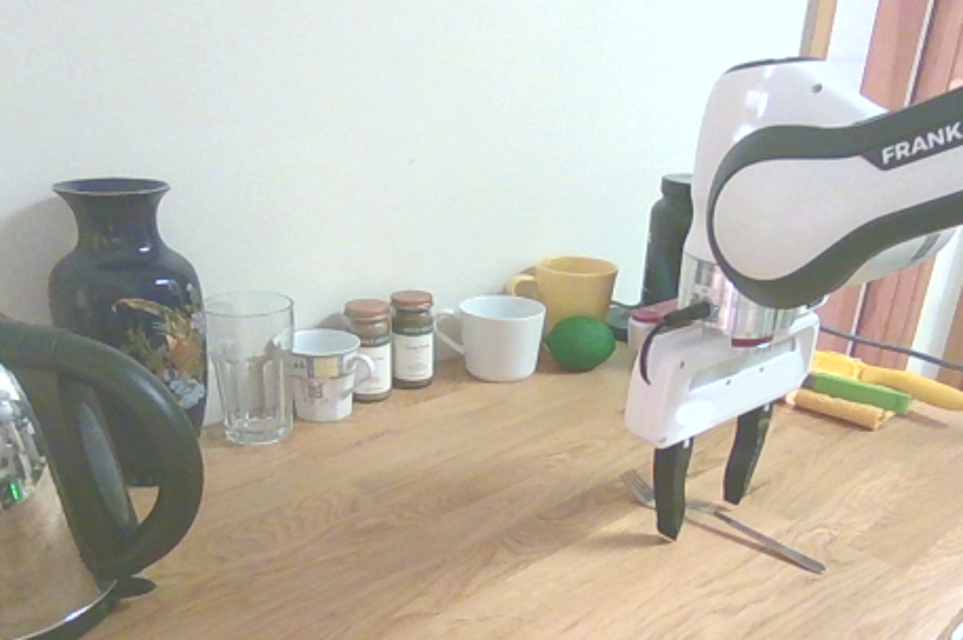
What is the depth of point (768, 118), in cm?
52.4
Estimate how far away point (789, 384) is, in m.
0.68
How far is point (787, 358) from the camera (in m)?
0.66
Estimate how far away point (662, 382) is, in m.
0.57
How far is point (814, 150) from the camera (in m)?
0.42
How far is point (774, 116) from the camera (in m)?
0.52
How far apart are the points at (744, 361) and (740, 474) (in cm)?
12.2
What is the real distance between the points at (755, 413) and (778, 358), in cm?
5.0
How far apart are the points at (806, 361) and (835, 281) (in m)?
0.26
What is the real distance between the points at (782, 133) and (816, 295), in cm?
8.8
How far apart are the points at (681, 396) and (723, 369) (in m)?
0.05
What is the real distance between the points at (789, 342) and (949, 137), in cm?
29.0
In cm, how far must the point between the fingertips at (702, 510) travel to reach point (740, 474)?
4.7
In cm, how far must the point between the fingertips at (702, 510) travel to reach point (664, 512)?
5.3
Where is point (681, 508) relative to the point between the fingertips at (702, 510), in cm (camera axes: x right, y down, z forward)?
-2.8, -0.6, -4.7
